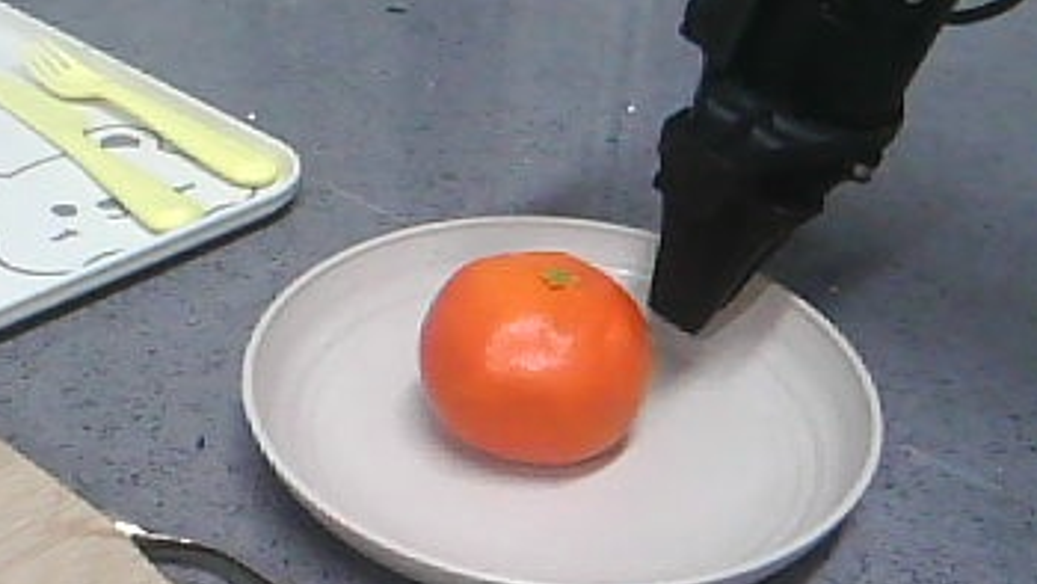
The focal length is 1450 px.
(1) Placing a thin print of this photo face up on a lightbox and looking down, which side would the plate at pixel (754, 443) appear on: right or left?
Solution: right
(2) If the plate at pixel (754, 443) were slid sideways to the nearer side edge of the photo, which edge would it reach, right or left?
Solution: right
